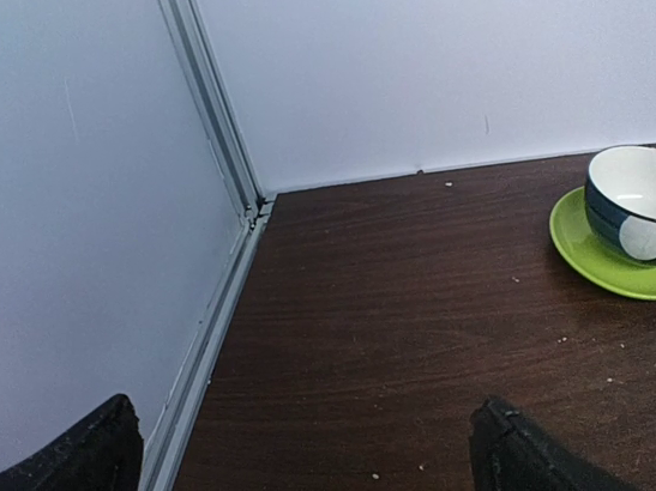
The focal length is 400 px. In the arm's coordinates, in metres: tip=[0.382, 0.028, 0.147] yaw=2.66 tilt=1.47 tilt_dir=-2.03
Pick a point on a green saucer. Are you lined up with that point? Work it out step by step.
Green saucer: pixel (607, 268)
Where the gripper would land if lowered vertically: below the image
Gap right in the image ≈ 0.207 m
Gap up in the image ≈ 0.140 m
Image right, in the arm's axes = (cos(yaw), sin(yaw)) = (cos(2.66), sin(2.66)) = (-0.886, 0.463)
Image up, in the arm's axes = (-sin(yaw), cos(yaw)) = (-0.463, -0.886)
Move = gap right × image right + gap up × image up = 0.207 × (-0.886, 0.463) + 0.140 × (-0.463, -0.886) = (-0.248, -0.028) m
Target = tip + move = (0.382, 0.028) + (-0.248, -0.028) = (0.134, 0.000) m
Distance to move = √((-0.248)² + (-0.028)²) = 0.250 m
Lined up (within 0.02 m)? 0.250 ≥ 0.02, so no
